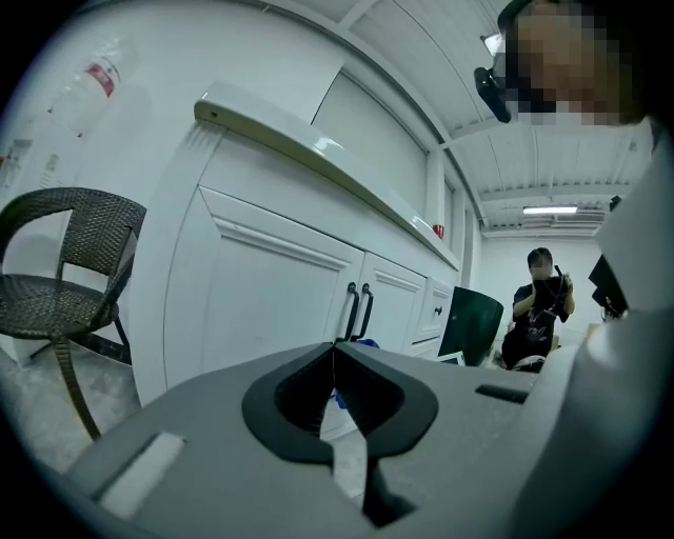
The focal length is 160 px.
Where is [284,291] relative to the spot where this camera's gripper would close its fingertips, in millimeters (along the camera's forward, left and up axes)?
(118, 82, 14)

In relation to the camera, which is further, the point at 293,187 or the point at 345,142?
the point at 345,142

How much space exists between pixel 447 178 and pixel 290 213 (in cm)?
306.7

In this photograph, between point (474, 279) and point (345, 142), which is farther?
point (474, 279)

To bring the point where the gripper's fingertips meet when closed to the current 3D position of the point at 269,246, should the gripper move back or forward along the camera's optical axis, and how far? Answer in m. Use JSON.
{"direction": "forward", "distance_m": 0.099}

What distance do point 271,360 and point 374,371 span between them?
56 millimetres

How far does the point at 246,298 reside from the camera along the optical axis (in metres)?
0.20

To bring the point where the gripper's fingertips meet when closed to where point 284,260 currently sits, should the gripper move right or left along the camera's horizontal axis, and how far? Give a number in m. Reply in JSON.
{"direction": "left", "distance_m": 0.081}

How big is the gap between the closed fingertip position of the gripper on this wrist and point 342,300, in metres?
0.18

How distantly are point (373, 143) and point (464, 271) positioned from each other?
2.74m

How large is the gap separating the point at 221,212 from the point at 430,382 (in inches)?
9.67

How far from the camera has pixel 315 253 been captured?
0.25m

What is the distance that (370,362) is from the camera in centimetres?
7.7

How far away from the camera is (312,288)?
9.96 inches

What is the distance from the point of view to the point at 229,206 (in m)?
0.17

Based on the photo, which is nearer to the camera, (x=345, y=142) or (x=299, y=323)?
(x=299, y=323)

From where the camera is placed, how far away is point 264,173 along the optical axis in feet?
0.64

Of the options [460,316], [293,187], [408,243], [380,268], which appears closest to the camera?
[293,187]

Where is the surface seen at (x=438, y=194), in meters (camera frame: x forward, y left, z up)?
(1.632, -1.256, 0.855)

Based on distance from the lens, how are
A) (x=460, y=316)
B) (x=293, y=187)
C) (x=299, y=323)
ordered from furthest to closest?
(x=460, y=316), (x=299, y=323), (x=293, y=187)

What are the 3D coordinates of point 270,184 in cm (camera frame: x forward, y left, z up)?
(20.1, 9.1, 11.3)

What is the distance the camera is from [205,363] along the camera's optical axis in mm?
161

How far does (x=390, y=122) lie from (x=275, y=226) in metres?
2.07

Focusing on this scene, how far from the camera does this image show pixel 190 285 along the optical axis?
0.15 meters

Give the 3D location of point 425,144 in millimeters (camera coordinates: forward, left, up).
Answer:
(1694, -1251, 1651)

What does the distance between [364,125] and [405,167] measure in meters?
0.65

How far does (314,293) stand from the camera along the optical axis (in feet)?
0.84
